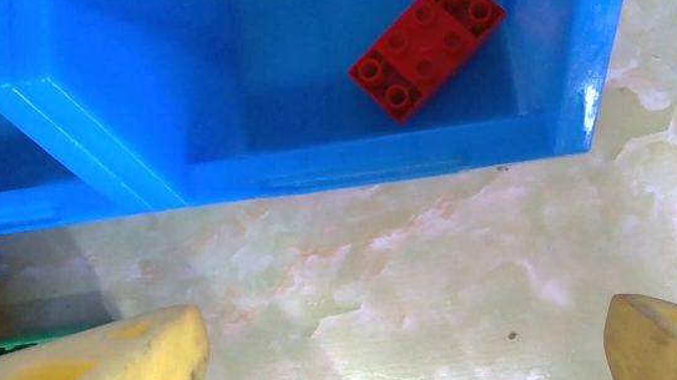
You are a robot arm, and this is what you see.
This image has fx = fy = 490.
remaining gripper advance to the red lego at (449, 21) - 13.3 centimetres
the red lego at (449, 21) L/R of the fingertips - Right
Wrist-cam up/down from the gripper's centerline toward the red lego at (449, 21) - Up
